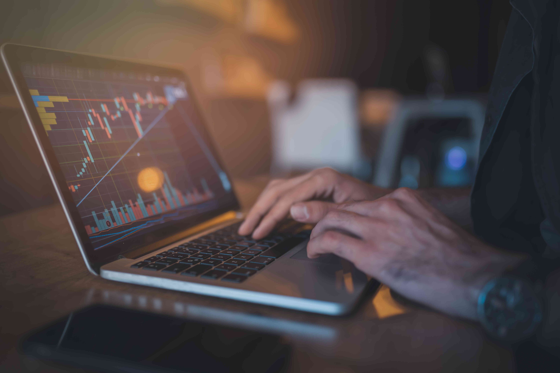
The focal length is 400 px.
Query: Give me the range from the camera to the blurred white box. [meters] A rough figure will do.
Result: 1.44 m
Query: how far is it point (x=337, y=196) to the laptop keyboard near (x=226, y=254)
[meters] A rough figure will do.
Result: 0.15 m
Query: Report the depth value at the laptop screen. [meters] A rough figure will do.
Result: 0.41 m
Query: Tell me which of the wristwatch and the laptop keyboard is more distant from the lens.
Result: the laptop keyboard
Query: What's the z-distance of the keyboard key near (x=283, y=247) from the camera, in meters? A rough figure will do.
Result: 0.35 m
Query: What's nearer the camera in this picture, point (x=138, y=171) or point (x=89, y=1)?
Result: point (x=138, y=171)
